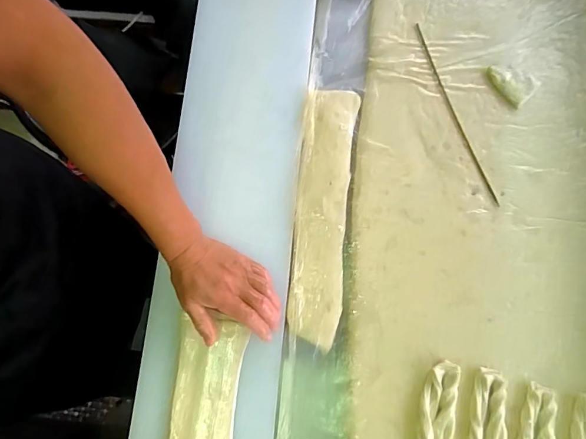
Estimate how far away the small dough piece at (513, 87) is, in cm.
59.0
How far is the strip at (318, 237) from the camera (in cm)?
57.5
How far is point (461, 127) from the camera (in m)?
0.600
